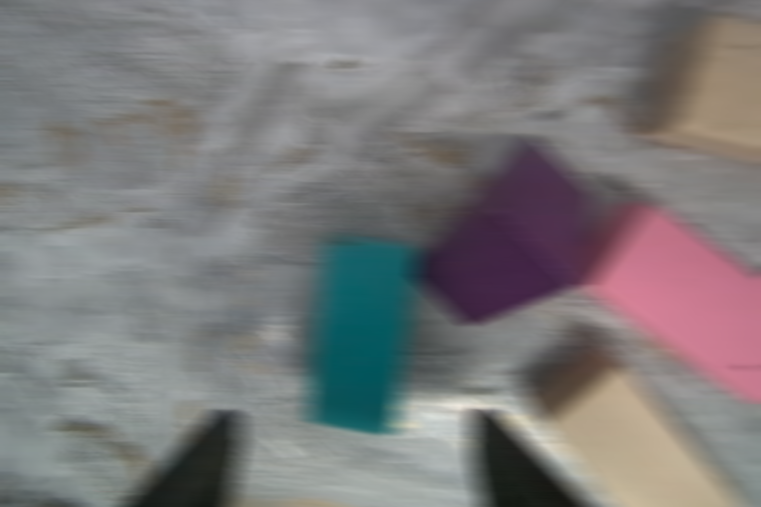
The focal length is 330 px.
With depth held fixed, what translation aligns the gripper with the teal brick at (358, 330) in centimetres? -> 0.0cm to the right; 1.5cm up.
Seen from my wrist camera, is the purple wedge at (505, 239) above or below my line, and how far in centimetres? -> 4.8cm up.
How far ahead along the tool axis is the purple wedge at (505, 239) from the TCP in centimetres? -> Roughly 1.8cm.
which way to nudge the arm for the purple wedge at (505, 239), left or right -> Right.
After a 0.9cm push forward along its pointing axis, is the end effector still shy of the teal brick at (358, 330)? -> Yep.
